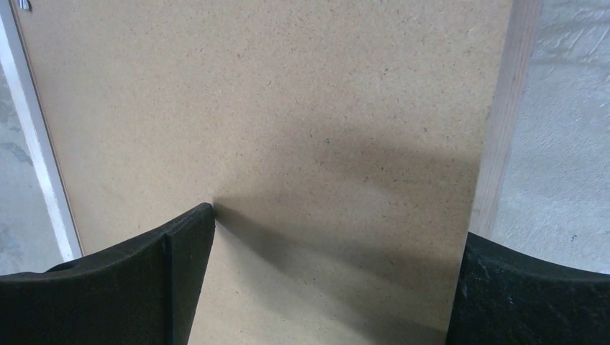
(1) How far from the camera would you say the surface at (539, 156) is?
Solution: Roughly 0.161 m.
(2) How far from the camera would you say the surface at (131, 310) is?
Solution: Roughly 0.080 m.
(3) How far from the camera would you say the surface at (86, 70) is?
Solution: Roughly 0.184 m.
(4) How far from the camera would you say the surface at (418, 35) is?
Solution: Roughly 0.084 m.
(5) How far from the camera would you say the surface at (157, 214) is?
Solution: Roughly 0.179 m.
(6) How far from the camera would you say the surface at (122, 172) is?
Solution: Roughly 0.190 m.
